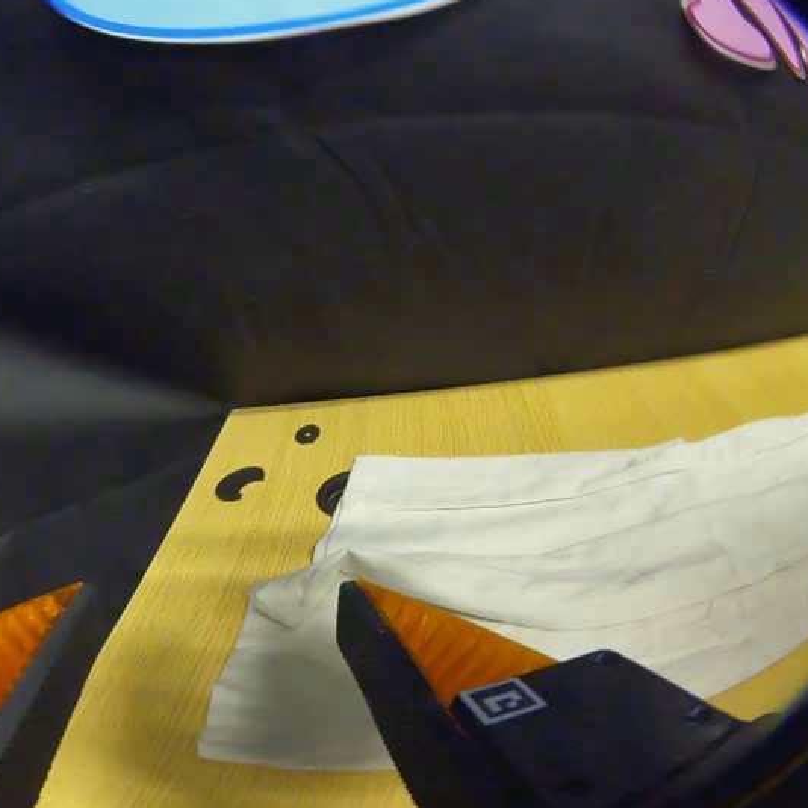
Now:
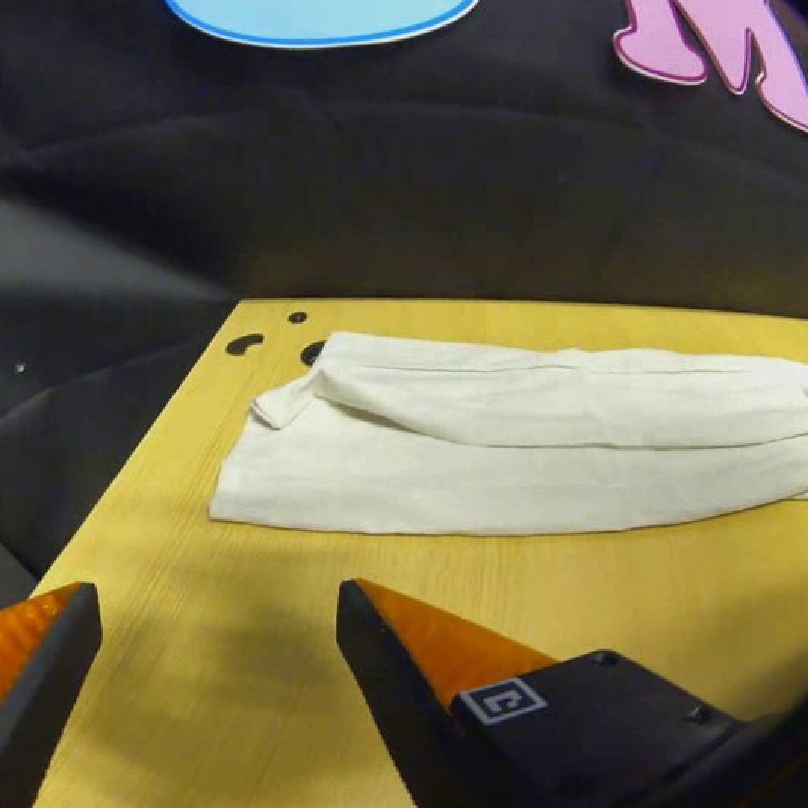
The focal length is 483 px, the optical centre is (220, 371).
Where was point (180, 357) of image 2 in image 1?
[163, 491]
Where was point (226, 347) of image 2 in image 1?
[217, 487]
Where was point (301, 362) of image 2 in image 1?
[319, 509]
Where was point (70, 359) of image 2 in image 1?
[27, 498]
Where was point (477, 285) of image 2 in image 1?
[539, 361]
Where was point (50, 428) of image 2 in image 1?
[20, 576]
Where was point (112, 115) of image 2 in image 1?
[14, 184]
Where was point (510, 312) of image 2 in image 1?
[583, 392]
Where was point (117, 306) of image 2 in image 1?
[72, 433]
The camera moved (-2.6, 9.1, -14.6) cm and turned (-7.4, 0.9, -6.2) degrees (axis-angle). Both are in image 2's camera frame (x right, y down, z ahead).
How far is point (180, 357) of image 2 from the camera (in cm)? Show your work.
In image 1: (163, 491)
Lens distortion: too large to triangulate
Estimated depth ≈ 67.1 cm
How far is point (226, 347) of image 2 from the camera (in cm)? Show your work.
In image 1: (217, 487)
Lens distortion: too large to triangulate
Estimated depth ≈ 56.7 cm
